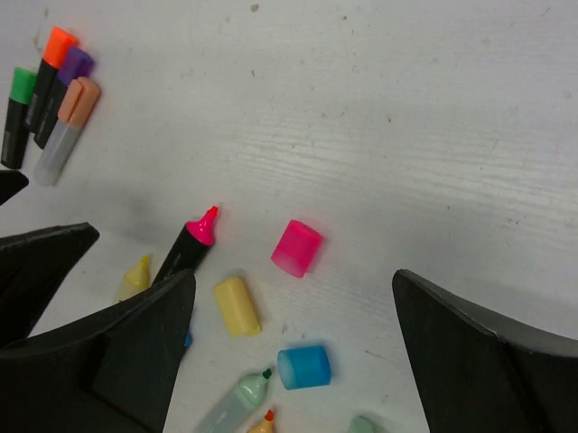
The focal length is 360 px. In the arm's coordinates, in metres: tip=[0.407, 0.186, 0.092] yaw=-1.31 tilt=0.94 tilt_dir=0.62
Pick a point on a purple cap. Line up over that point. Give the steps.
Purple cap: pixel (79, 63)
Spot straight below the gripper: (353, 247)
Gap right in the picture ≈ -0.254 m
Gap up in the picture ≈ 0.159 m
Picture right, in the arm's axes = (cos(yaw), sin(yaw)) = (cos(-1.31), sin(-1.31)) = (0.258, -0.966)
Picture up, in the arm's axes = (-sin(yaw), cos(yaw)) = (0.966, 0.258)
Move = gap right · picture right + gap up · picture up = -0.254 · (0.258, -0.966) + 0.159 · (0.966, 0.258) = (0.088, 0.286) m
Goal = tip + move = (0.407, 0.186) + (0.088, 0.286) = (0.495, 0.472) m
Distance to move = √(0.088² + 0.286²) = 0.299 m
Lined up before moving (within 0.02 m)? 0.299 ≥ 0.02, so no
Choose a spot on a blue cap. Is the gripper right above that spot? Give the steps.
Blue cap: pixel (303, 367)
Spot straight below the gripper: (353, 247)
Gap right in the picture ≈ -0.028 m
Gap up in the picture ≈ -0.078 m
Picture right, in the arm's axes = (cos(yaw), sin(yaw)) = (cos(-1.31), sin(-1.31)) = (0.258, -0.966)
Picture up, in the arm's axes = (-sin(yaw), cos(yaw)) = (0.966, 0.258)
Move = gap right · picture right + gap up · picture up = -0.028 · (0.258, -0.966) + (-0.078) · (0.966, 0.258) = (-0.083, 0.007) m
Goal = tip + move = (0.407, 0.186) + (-0.083, 0.007) = (0.324, 0.193) m
Distance to move = √((-0.083)² + 0.007²) = 0.083 m
Lined up (within 0.02 m)? 0.083 ≥ 0.02, so no
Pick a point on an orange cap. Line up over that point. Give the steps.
Orange cap: pixel (60, 40)
Spot straight below the gripper: (353, 247)
Gap right in the picture ≈ -0.278 m
Gap up in the picture ≈ 0.185 m
Picture right, in the arm's axes = (cos(yaw), sin(yaw)) = (cos(-1.31), sin(-1.31)) = (0.258, -0.966)
Picture up, in the arm's axes = (-sin(yaw), cos(yaw)) = (0.966, 0.258)
Move = gap right · picture right + gap up · picture up = -0.278 · (0.258, -0.966) + 0.185 · (0.966, 0.258) = (0.107, 0.316) m
Goal = tip + move = (0.407, 0.186) + (0.107, 0.316) = (0.514, 0.502) m
Distance to move = √(0.107² + 0.316²) = 0.334 m
Lined up before moving (within 0.02 m)? 0.334 ≥ 0.02, so no
